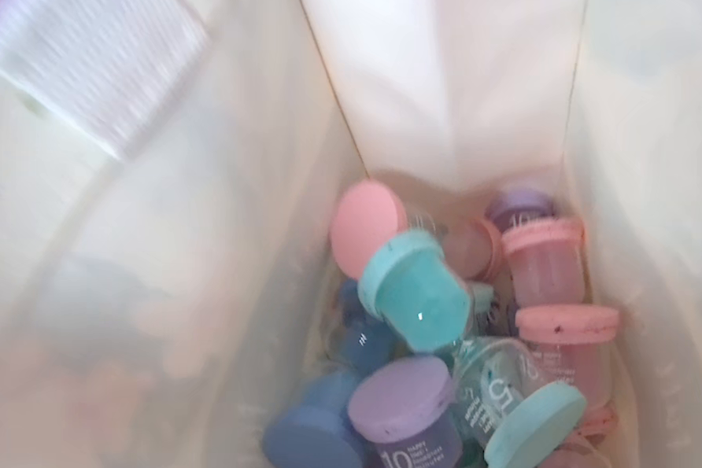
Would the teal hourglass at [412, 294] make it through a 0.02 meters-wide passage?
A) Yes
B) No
B
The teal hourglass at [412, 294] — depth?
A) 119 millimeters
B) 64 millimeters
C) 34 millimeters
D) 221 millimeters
D
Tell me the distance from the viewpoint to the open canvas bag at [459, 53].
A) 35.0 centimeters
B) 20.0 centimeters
B
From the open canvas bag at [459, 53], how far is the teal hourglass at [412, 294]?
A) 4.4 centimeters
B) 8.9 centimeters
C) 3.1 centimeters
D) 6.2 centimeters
B
